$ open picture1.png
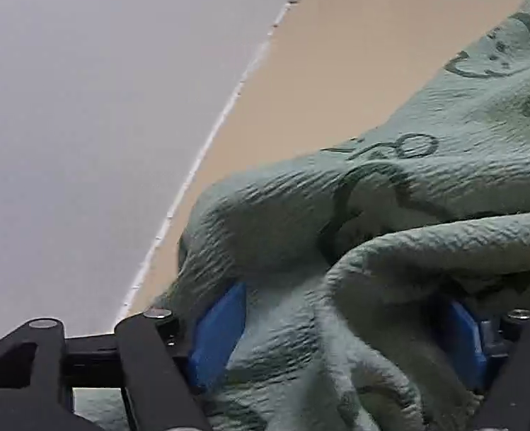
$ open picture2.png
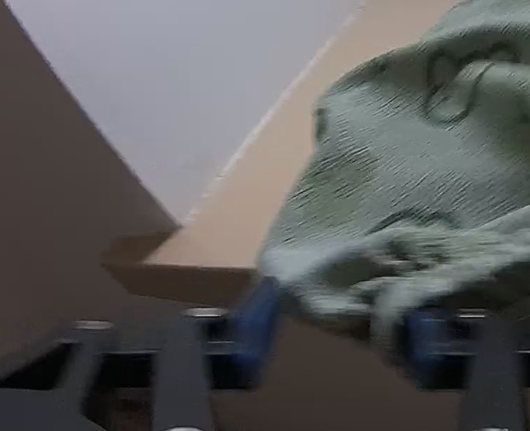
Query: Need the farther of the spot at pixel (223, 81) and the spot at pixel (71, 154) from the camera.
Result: the spot at pixel (223, 81)
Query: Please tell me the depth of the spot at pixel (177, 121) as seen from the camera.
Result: about 15.8 inches
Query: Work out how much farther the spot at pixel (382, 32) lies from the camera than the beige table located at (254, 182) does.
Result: about 3.8 inches
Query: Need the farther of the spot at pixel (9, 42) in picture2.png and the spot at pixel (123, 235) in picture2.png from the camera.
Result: the spot at pixel (123, 235) in picture2.png
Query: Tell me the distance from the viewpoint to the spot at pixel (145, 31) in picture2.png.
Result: about 14.9 inches
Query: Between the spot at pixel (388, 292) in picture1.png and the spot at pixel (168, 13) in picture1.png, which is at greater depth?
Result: the spot at pixel (168, 13) in picture1.png
